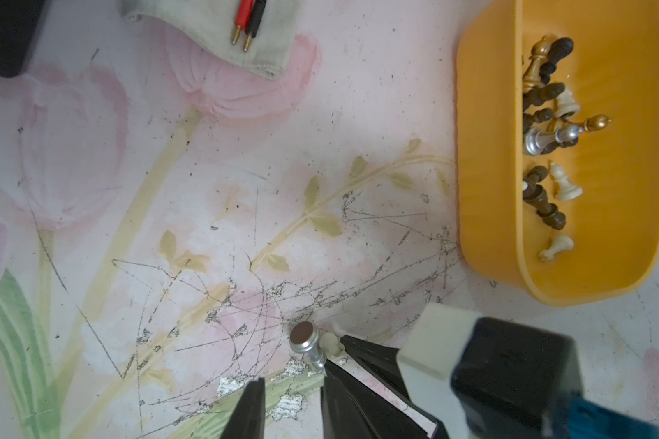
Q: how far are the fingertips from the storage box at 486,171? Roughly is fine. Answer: 22 centimeters away.
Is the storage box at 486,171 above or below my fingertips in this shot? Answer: In the shot, the storage box at 486,171 is above the fingertips.
